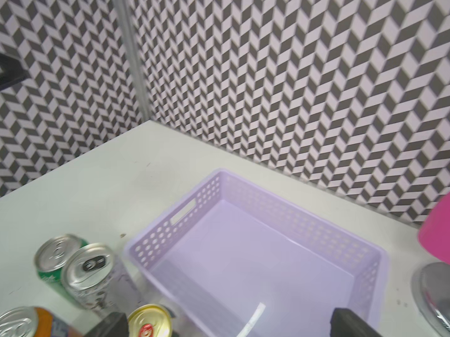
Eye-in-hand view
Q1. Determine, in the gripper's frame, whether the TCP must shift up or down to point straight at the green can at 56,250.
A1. Shift down.

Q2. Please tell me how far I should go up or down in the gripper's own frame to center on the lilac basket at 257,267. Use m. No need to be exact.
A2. It's 0.20 m down in the gripper's frame.

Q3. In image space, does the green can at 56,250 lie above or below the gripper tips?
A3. The green can at 56,250 appears above the gripper tips in the photo.

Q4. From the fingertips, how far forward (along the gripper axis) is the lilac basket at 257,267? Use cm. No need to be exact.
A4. Roughly 23 cm ahead of the tips.

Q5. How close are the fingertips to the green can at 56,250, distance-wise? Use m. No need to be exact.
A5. Estimated at 0.28 m.

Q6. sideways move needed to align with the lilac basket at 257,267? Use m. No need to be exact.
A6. It's 0.07 m to the right.

